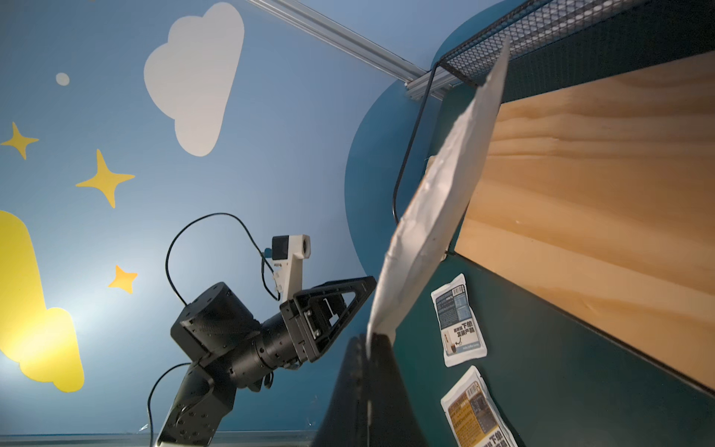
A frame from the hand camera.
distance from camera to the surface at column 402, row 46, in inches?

22.6

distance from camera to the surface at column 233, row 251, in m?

0.599

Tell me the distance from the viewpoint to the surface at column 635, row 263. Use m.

0.136

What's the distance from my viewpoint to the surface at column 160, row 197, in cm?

54.1

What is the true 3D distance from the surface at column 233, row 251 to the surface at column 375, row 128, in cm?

45.4

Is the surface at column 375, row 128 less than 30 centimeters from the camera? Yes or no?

no

